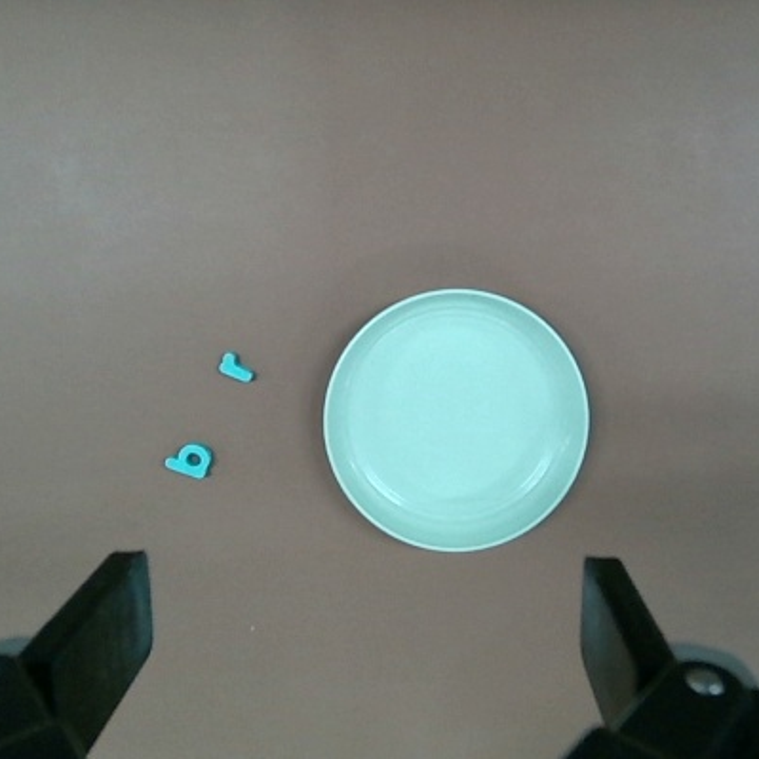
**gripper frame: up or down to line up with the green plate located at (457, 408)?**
down

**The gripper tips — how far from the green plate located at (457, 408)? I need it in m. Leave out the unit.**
0.409

